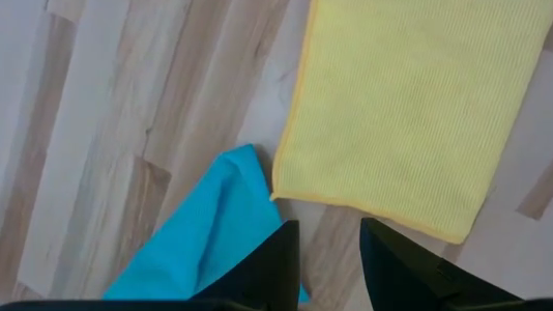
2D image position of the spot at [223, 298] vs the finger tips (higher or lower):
Lower.
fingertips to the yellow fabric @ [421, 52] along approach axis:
14.5 centimeters.
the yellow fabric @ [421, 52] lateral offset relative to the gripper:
7.4 centimeters right.
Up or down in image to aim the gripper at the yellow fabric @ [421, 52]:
Up.
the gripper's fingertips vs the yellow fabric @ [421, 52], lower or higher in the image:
Lower.
